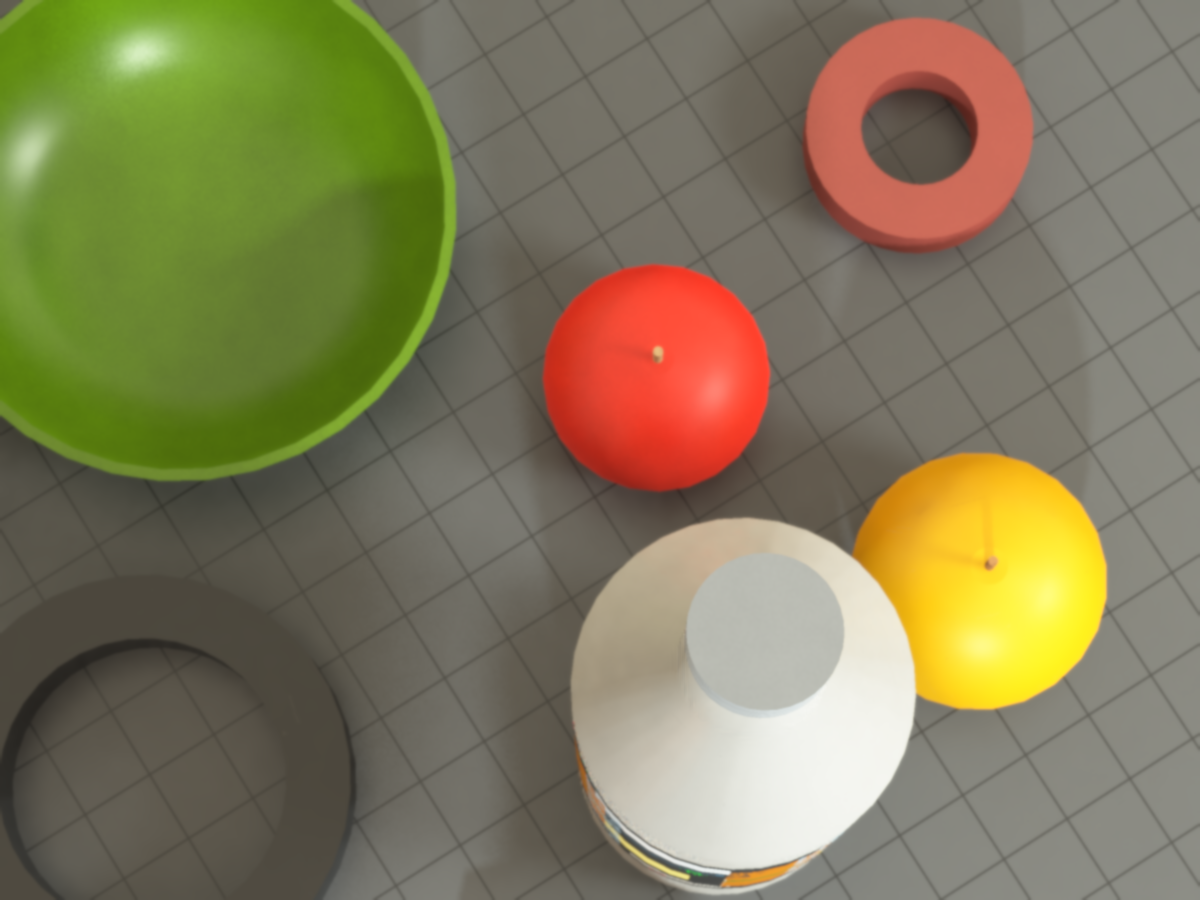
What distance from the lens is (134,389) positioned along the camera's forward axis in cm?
99.6

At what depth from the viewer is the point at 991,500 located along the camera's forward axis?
3.083 feet

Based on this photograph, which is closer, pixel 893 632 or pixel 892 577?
pixel 893 632

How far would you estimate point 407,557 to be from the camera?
39.23 inches

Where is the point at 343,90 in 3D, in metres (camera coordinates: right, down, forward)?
(-0.070, -0.099, 1.001)

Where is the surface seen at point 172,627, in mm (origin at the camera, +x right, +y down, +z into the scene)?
(-114, 47, 969)

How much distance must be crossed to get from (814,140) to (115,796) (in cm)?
26.0

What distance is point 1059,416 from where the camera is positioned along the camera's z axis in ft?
3.289

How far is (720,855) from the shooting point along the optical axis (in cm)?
79.6

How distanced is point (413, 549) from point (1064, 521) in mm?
179

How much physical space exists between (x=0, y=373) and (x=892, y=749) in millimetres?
302

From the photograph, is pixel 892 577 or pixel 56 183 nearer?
pixel 892 577

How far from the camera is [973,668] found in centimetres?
93.9

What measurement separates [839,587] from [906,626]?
0.521 feet

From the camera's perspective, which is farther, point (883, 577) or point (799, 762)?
point (883, 577)

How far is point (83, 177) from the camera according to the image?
1009mm

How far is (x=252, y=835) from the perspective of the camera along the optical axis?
3.230 feet
